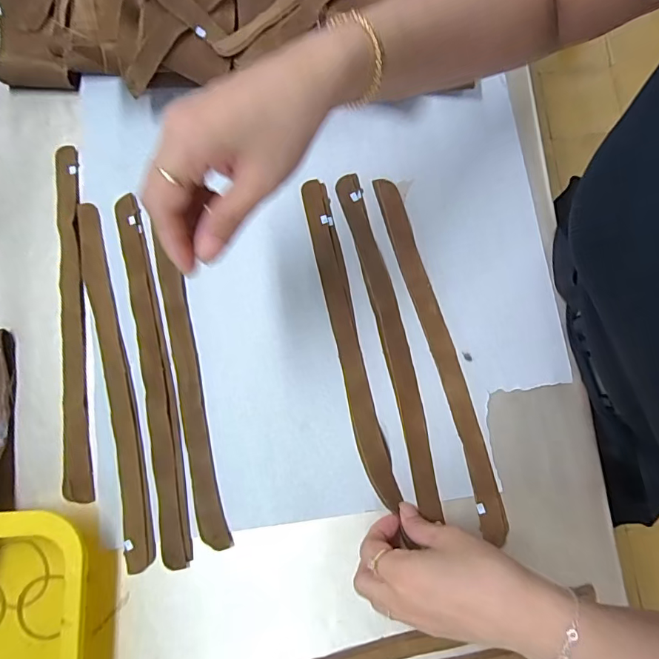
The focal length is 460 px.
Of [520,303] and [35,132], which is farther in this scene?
[35,132]

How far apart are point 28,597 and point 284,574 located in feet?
0.666

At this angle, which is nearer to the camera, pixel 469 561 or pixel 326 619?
pixel 469 561

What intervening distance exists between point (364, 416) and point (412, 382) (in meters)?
0.050

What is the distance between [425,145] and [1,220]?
0.393 meters

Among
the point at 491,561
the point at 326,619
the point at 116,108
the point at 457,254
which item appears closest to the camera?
the point at 491,561

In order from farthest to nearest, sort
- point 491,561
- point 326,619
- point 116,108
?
point 116,108
point 326,619
point 491,561

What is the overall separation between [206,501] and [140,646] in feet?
0.388

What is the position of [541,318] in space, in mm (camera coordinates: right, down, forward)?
(184, -9, 381)

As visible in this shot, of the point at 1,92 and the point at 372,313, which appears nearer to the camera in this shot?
the point at 372,313

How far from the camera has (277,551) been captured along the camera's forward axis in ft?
1.195

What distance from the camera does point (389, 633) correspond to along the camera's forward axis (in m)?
0.343

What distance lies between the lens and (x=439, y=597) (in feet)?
0.882

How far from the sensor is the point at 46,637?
36.2 centimetres

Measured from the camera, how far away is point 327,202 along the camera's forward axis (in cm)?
41.9

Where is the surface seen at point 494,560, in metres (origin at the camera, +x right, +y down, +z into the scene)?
(0.103, 0.145, 0.272)

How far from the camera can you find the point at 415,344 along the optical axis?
39.0 centimetres

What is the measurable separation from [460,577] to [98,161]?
46.5 cm

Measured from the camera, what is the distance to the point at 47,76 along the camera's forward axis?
464 mm

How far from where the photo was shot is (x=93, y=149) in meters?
0.454

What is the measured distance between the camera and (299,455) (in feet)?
1.242

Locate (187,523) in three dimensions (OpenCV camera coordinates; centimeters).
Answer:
(-11.4, 15.9, 37.4)

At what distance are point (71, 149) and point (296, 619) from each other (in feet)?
1.516
